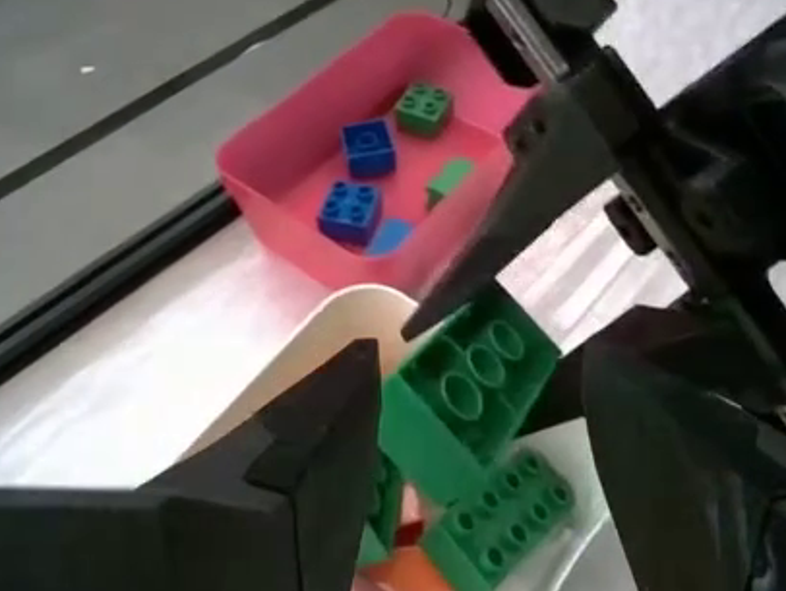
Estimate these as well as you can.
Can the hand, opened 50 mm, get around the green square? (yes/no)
Yes.
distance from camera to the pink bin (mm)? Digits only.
387
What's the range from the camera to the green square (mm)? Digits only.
430
